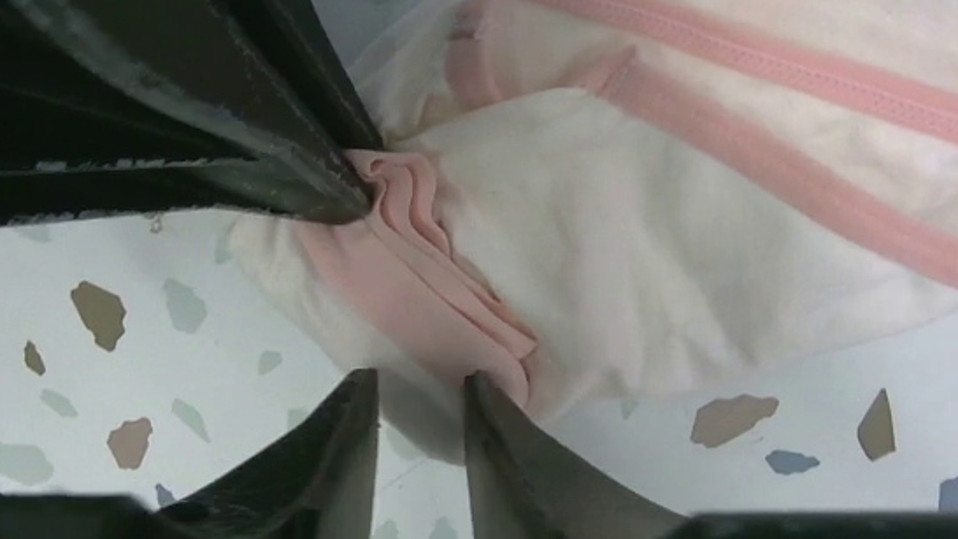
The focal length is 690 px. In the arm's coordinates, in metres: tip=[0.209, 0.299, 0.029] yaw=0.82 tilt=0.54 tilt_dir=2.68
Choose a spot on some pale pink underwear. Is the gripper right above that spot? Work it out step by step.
Pale pink underwear: pixel (388, 264)
Where the gripper would land: (418, 383)
Offset right in the picture ≈ -0.006 m
Offset up in the picture ≈ 0.026 m
Picture right, in the arm's axes = (cos(yaw), sin(yaw)) = (cos(0.82), sin(0.82)) = (0.682, 0.731)
Picture up, in the arm's axes = (-sin(yaw), cos(yaw)) = (-0.731, 0.682)
Move = offset right × picture right + offset up × picture up = -0.006 × (0.682, 0.731) + 0.026 × (-0.731, 0.682) = (-0.023, 0.013) m
Goal = tip + move = (0.209, 0.299) + (-0.023, 0.013) = (0.186, 0.312) m
Length of the move = √((-0.023)² + 0.013²) = 0.026 m
Lined up (within 0.02 m)? 0.026 ≥ 0.02, so no
